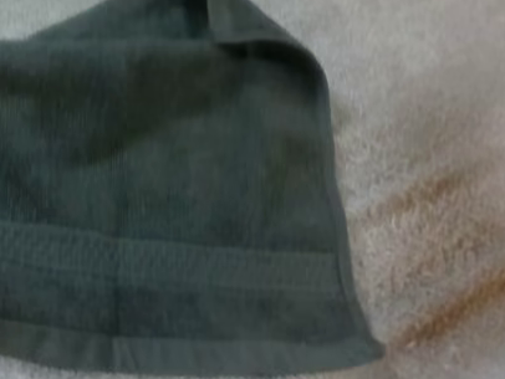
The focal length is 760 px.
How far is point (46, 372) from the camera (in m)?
0.35
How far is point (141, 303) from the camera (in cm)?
37.3
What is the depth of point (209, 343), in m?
0.38
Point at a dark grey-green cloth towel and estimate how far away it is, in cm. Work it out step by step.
Position in the image: (97, 193)
Opposite edges: (48, 29), (118, 370)
Apparent span = √((118 - 48)² + (370 - 29)²) = 348 px
True span ≈ 18.9 cm
Depth = focal length × true span / apparent span = 760 × 18.9 / 348 = 41.3 cm
